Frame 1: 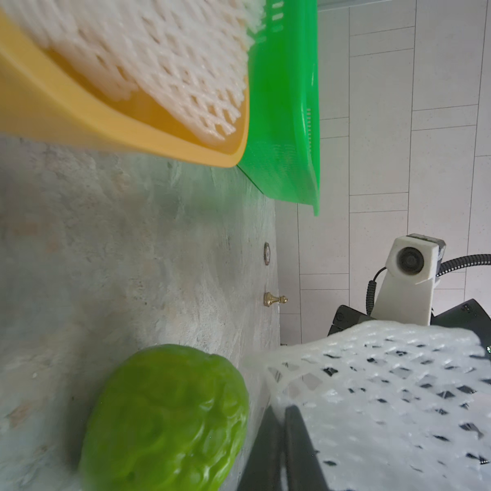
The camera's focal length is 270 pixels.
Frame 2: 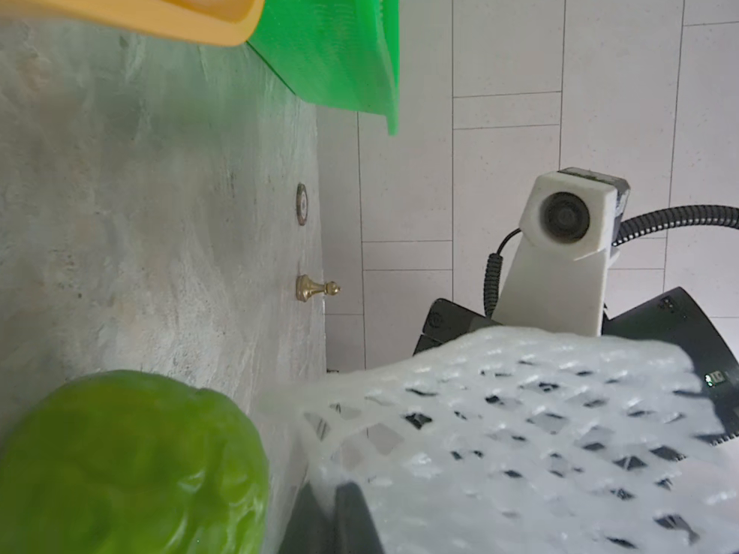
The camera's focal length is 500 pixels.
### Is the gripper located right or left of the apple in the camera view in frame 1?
right

